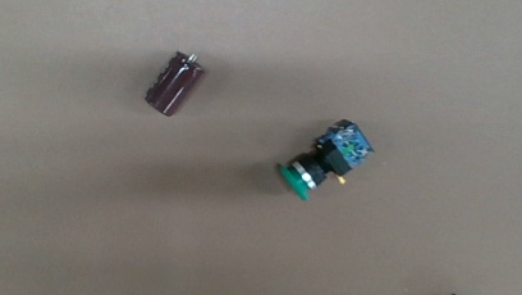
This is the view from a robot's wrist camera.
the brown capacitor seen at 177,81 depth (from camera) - 42.1 centimetres.
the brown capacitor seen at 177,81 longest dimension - 5.6 centimetres.
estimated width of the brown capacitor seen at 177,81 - 2.9 centimetres.
